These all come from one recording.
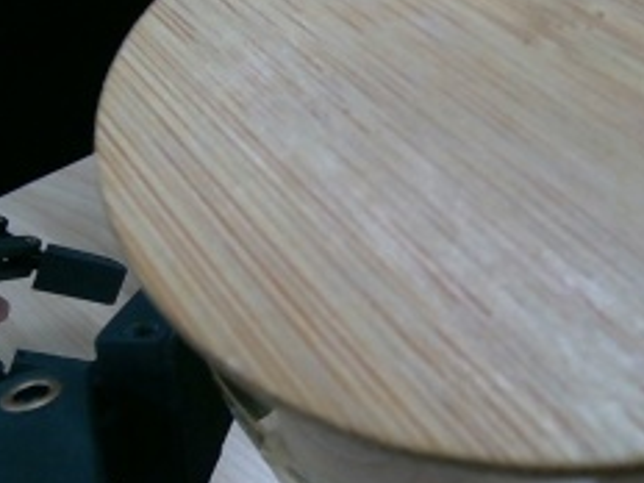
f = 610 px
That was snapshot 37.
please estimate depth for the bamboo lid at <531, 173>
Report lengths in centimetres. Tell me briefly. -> That's 6.1 cm.
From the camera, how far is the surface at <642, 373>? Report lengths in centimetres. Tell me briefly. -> It's about 4.9 cm away.
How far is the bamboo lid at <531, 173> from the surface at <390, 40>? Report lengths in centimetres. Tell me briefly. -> They're about 2.6 cm apart.
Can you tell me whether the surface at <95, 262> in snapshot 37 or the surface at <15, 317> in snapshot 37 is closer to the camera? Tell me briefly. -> Pretty sure it's the surface at <95, 262> in snapshot 37.
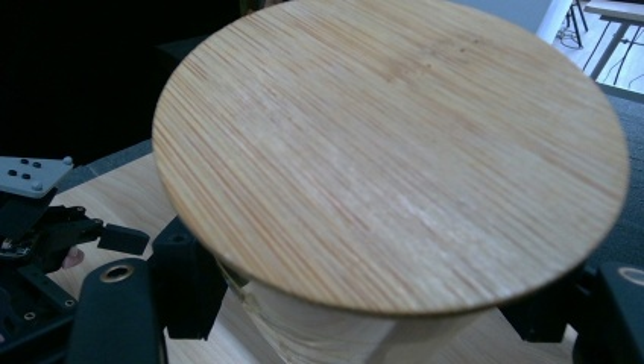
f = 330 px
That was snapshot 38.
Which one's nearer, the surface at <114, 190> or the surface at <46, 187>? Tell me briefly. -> The surface at <46, 187> is in front.
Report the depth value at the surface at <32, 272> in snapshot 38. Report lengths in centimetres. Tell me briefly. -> The surface at <32, 272> in snapshot 38 sits about 21.7 cm away.
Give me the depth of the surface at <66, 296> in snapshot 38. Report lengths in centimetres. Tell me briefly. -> Depth: 21.6 cm.
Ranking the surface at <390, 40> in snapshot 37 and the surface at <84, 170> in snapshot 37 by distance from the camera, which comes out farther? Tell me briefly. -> That would be the surface at <84, 170> in snapshot 37.
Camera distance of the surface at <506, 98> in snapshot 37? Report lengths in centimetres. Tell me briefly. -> 6.8 cm.
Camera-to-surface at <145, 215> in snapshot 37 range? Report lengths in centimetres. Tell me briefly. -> Roughly 6.6 cm.
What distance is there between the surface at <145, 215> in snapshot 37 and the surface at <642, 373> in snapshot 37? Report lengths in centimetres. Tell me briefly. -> Estimated: 5.1 cm.
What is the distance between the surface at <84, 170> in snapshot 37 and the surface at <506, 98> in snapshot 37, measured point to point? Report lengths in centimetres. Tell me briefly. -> Around 45.8 cm.
